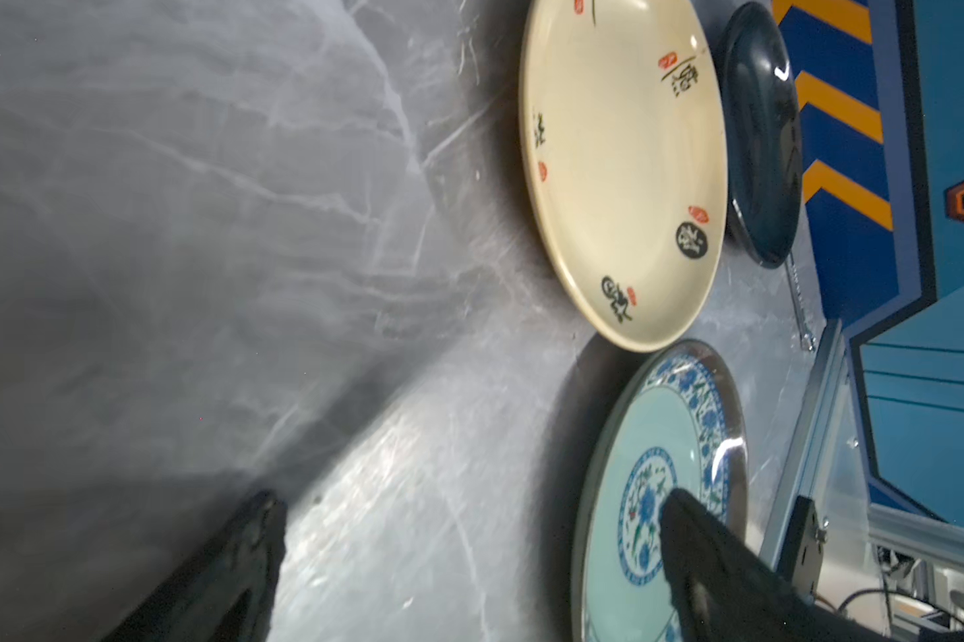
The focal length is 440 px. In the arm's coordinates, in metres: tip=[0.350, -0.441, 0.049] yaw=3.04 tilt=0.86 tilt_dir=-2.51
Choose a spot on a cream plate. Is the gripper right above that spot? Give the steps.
Cream plate: at (622, 124)
Where the gripper would land: (391, 475)
Gap right in the picture ≈ 0.116 m
Gap up in the picture ≈ 0.116 m
Picture right, in the arm's axes = (cos(yaw), sin(yaw)) = (cos(3.04), sin(3.04)) = (-0.995, 0.101)
Picture up, in the arm's axes = (-sin(yaw), cos(yaw)) = (-0.101, -0.995)
Move = gap right × picture right + gap up × picture up = 0.116 × (-0.995, 0.101) + 0.116 × (-0.101, -0.995) = (-0.127, -0.104) m
Goal = tip + move = (0.350, -0.441) + (-0.127, -0.104) = (0.223, -0.545) m
Distance to move = √((-0.127)² + (-0.104)²) = 0.164 m
Lined up (within 0.02 m)? 0.164 ≥ 0.02, so no
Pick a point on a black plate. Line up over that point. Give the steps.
Black plate: at (759, 78)
Where the gripper would land: (391, 475)
Gap right in the picture ≈ 0.260 m
Gap up in the picture ≈ 0.176 m
Picture right, in the arm's axes = (cos(yaw), sin(yaw)) = (cos(3.04), sin(3.04)) = (-0.995, 0.101)
Picture up, in the arm's axes = (-sin(yaw), cos(yaw)) = (-0.101, -0.995)
Move = gap right × picture right + gap up × picture up = 0.260 × (-0.995, 0.101) + 0.176 × (-0.101, -0.995) = (-0.276, -0.149) m
Goal = tip + move = (0.350, -0.441) + (-0.276, -0.149) = (0.074, -0.590) m
Distance to move = √((-0.276)² + (-0.149)²) = 0.314 m
Lined up to begin with (within 0.02 m)? 0.314 ≥ 0.02, so no
